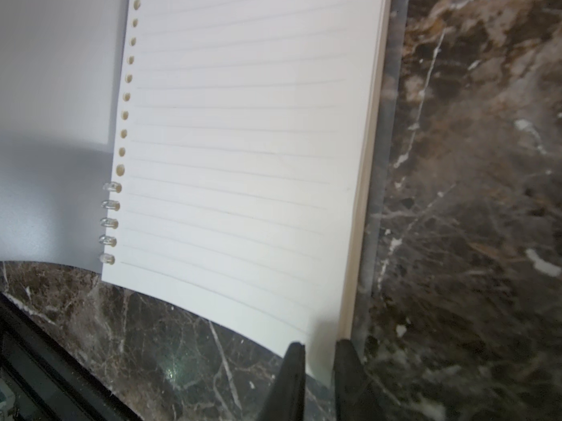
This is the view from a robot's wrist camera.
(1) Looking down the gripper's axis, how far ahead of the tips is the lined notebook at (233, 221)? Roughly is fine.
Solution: 5 centimeters
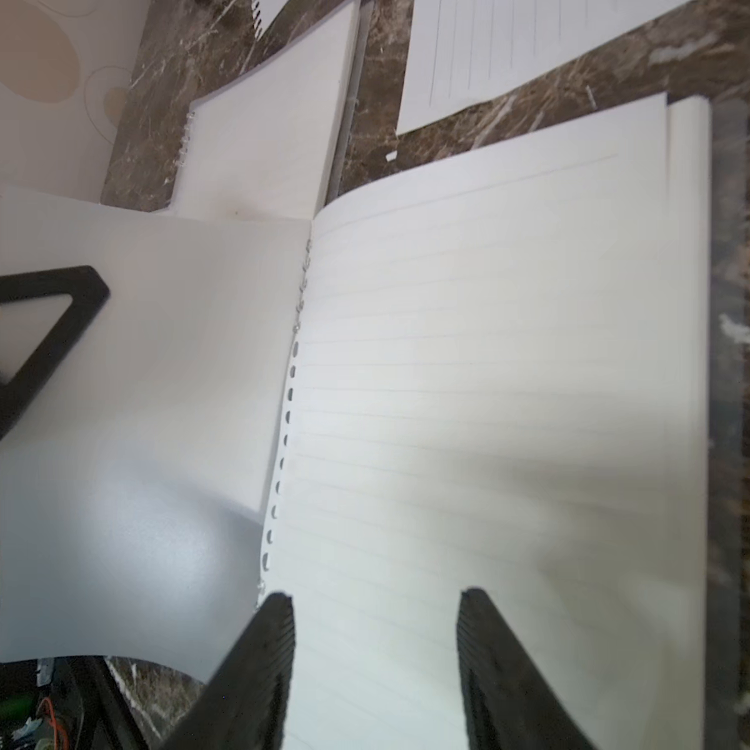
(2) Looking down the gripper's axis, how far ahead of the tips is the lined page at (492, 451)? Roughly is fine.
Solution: 5 centimeters
